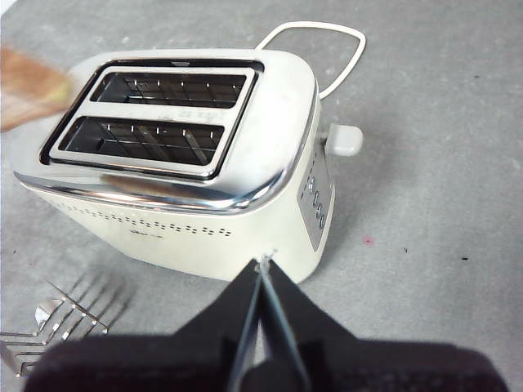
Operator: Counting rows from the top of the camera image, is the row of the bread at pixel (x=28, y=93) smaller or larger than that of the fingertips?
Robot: The row number is smaller for the bread at pixel (x=28, y=93).
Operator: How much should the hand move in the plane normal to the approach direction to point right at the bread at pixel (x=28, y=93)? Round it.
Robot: Move 13 cm left and 5 cm up.
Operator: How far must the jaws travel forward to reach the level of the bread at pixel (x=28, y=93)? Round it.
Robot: Roughly 9 cm ahead of the tips.
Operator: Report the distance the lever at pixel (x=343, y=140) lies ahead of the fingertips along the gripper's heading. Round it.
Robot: 19 cm forward.
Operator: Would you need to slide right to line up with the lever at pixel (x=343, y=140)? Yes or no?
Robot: yes
